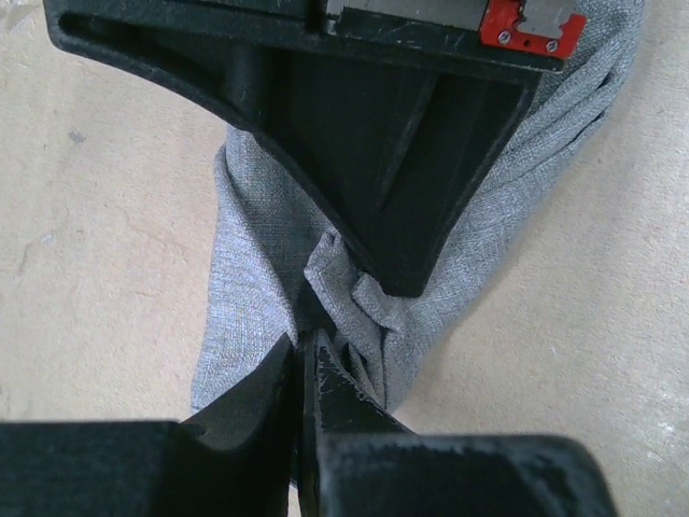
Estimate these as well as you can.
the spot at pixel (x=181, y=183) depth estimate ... 20 centimetres
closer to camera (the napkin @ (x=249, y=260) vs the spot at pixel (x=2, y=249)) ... the napkin @ (x=249, y=260)
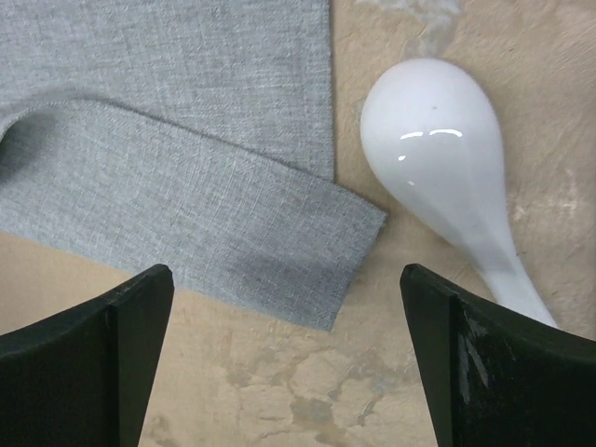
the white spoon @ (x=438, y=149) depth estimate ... 13 centimetres
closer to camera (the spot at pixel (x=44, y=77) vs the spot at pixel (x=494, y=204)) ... the spot at pixel (x=494, y=204)
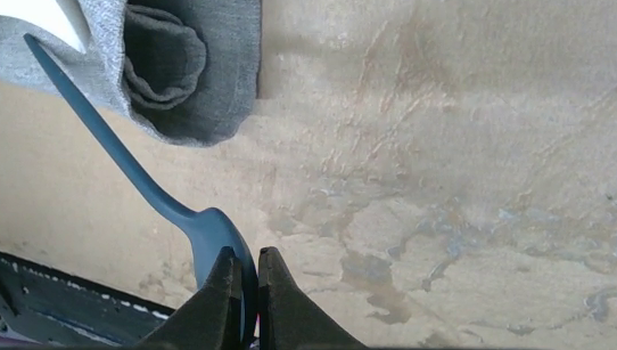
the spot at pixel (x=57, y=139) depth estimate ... 27 centimetres
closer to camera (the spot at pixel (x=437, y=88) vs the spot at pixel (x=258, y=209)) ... the spot at pixel (x=437, y=88)
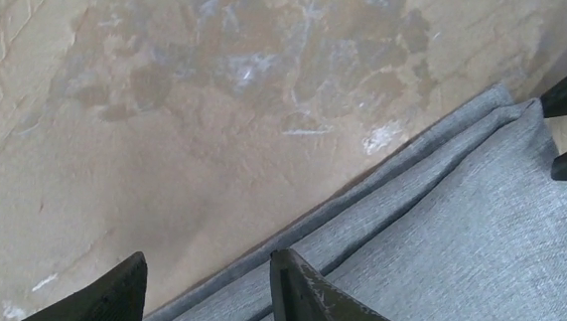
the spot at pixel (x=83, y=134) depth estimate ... 18 centimetres
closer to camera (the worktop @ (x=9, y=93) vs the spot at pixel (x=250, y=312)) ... the worktop @ (x=9, y=93)
